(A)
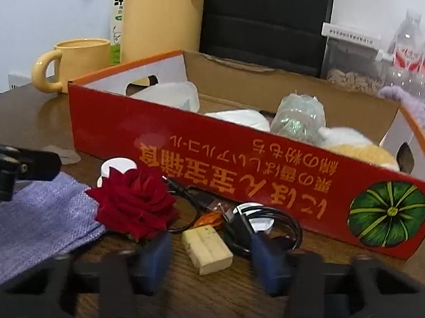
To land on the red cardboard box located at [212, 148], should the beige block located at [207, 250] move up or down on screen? up
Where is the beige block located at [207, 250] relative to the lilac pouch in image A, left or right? right
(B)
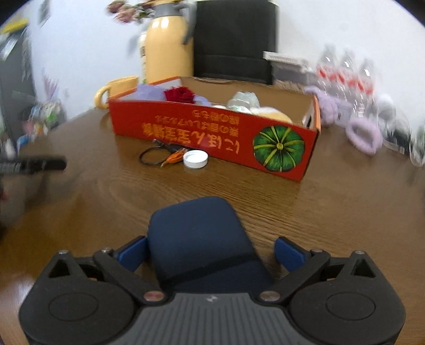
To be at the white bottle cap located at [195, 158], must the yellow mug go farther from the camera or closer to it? closer
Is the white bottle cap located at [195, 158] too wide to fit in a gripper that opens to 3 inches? no
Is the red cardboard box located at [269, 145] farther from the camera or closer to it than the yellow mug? closer
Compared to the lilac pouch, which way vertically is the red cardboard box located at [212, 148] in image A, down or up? up
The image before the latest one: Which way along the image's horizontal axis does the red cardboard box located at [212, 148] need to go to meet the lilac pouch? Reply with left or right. left
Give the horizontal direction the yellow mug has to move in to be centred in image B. right
